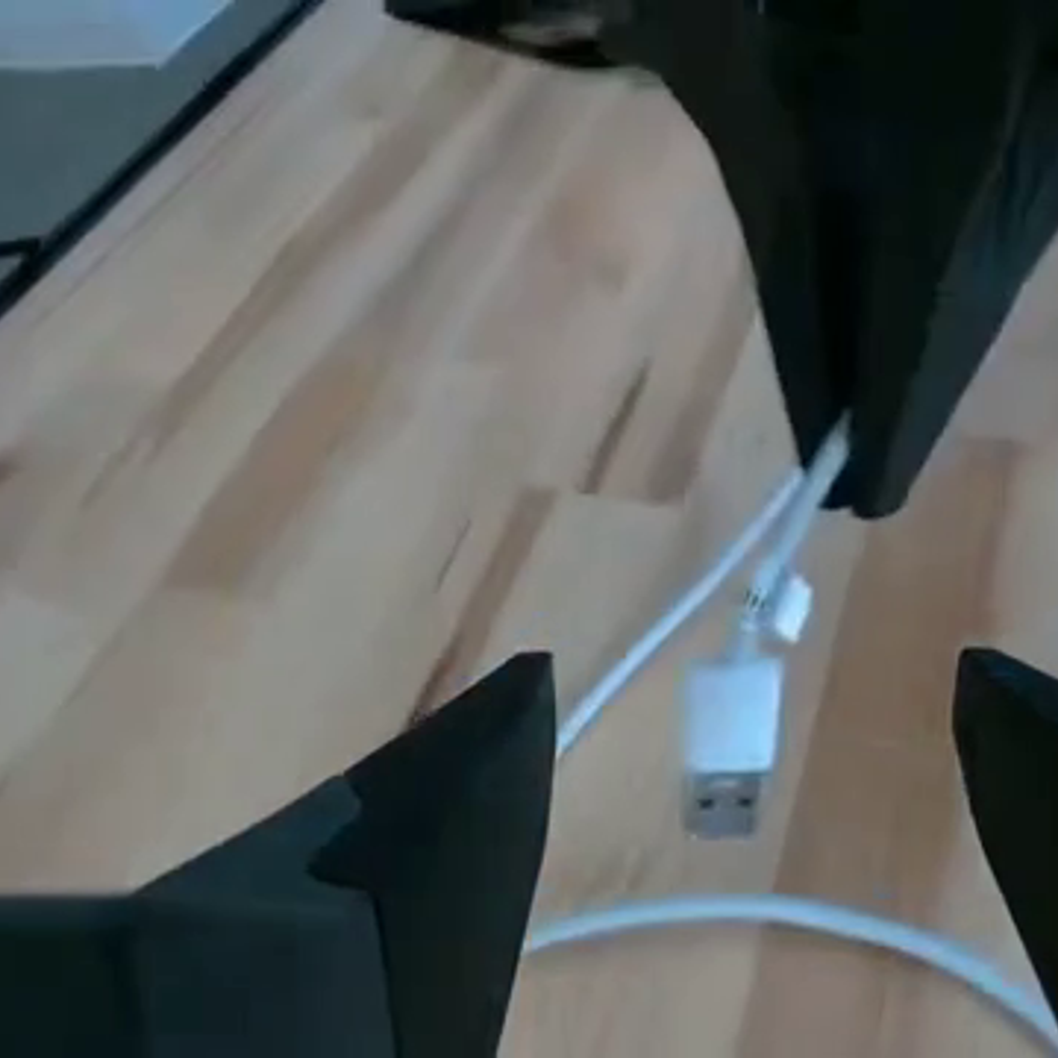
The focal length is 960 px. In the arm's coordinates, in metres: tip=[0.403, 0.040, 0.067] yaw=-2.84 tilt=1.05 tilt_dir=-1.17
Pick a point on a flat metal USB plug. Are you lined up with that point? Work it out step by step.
Flat metal USB plug: at (727, 792)
Spot straight below the gripper: (806, 913)
Offset right in the picture ≈ -0.009 m
Offset up in the picture ≈ 0.007 m
Picture right, in the arm's axes = (cos(yaw), sin(yaw)) = (cos(-2.84), sin(-2.84)) = (-0.955, -0.297)
Picture up, in the arm's axes = (-sin(yaw), cos(yaw)) = (0.297, -0.955)
Move = offset right × picture right + offset up × picture up = -0.009 × (-0.955, -0.297) + 0.007 × (0.297, -0.955) = (0.011, -0.004) m
Target = tip + move = (0.403, 0.040) + (0.011, -0.004) = (0.414, 0.036) m
Length of the move = √(0.011² + (-0.004)²) = 0.012 m
Lined up (within 0.02 m)? 0.012 < 0.02, so yes
